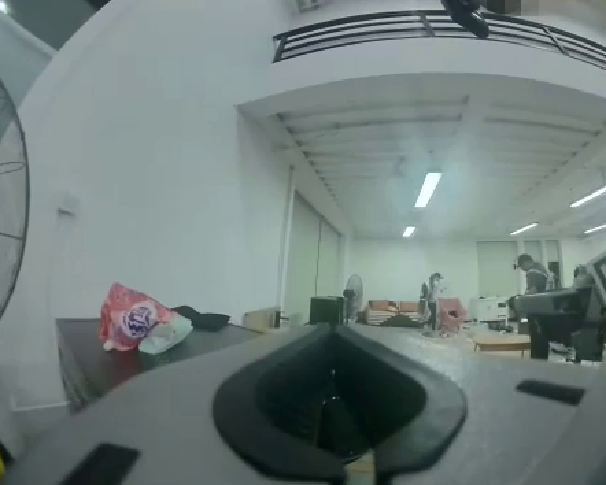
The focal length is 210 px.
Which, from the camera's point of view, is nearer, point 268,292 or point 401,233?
point 268,292

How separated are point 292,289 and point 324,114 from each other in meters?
2.435

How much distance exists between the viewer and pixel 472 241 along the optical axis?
515.0 centimetres

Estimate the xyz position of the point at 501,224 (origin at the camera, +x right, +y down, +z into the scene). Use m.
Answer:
(5.455, -0.412, 4.202)

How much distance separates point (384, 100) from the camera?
1.566 m

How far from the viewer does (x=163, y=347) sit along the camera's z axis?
493 millimetres

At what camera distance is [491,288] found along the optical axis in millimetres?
4909

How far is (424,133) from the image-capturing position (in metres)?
1.878

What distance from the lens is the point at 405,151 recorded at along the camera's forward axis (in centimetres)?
226.6

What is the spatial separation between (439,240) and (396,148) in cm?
457.3

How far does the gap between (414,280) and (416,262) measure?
1.799 ft

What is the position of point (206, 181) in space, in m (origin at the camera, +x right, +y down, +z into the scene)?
(-0.699, -0.424, 1.403)

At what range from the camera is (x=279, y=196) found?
236.9 centimetres

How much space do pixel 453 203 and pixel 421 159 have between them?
191.5 centimetres

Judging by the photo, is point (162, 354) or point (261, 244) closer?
point (162, 354)

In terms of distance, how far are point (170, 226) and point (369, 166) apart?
2.594 metres

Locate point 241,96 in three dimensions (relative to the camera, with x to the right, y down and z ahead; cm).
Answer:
(-57.2, -126.1, 155.9)

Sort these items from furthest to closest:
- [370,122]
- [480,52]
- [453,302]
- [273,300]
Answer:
[453,302] → [273,300] → [370,122] → [480,52]

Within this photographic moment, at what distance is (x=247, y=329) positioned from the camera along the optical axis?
0.854 metres

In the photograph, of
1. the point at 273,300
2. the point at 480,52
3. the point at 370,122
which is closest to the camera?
the point at 480,52

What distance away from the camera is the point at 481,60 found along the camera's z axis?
79.2 cm

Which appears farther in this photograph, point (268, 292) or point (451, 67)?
point (268, 292)

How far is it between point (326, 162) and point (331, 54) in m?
1.602
